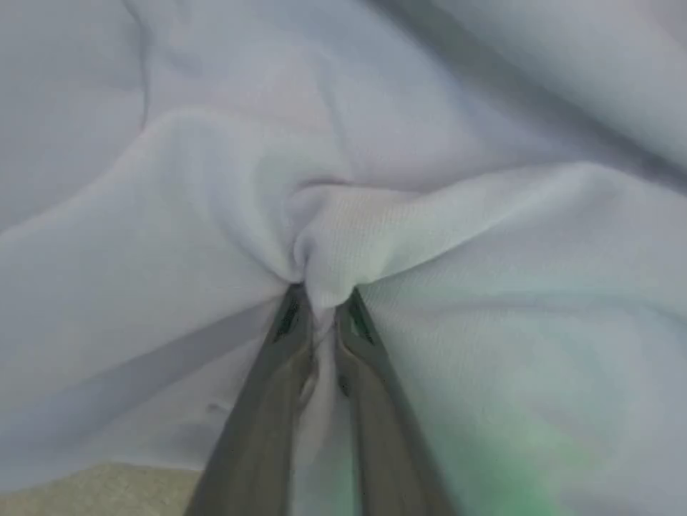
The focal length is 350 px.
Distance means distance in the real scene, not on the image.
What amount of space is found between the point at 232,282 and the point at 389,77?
67 millimetres

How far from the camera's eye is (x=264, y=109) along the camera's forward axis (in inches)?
3.60

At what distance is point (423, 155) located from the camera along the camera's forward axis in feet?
0.31

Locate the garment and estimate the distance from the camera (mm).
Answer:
(137, 214), 87 mm

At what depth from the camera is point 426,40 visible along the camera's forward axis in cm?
9.0

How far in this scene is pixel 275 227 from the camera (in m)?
0.09

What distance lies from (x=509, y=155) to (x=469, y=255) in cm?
3.1

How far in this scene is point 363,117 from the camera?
0.307 ft

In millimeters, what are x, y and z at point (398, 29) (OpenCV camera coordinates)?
(14, -57, 89)

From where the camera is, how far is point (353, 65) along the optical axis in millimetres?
91

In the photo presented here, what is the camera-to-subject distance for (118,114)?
0.09 m

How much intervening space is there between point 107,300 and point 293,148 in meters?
0.06

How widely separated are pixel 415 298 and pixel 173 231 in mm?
65

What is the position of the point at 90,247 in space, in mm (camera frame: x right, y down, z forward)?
(-66, -3, 86)

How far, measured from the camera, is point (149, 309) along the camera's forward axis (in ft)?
0.29
